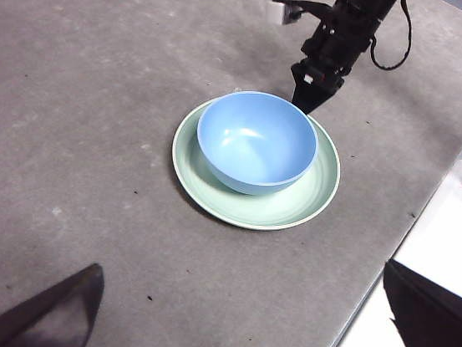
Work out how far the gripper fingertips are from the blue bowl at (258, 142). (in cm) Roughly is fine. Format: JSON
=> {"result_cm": 37}
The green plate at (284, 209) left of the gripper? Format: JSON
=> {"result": false}
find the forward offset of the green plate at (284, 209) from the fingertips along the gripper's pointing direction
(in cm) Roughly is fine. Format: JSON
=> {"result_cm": 29}
